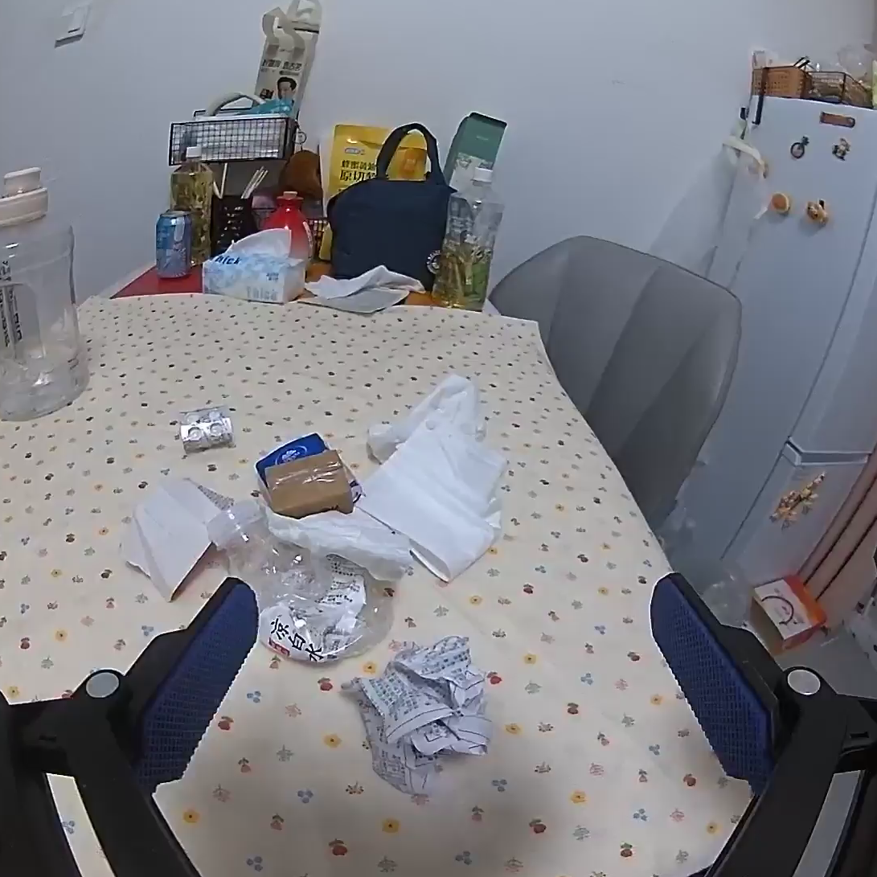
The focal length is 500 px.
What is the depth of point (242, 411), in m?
0.414
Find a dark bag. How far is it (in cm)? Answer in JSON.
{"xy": [387, 223], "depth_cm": 75.6}
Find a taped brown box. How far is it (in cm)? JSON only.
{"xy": [312, 484], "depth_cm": 27.4}
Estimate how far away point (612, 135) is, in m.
1.017
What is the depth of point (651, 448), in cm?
73.1
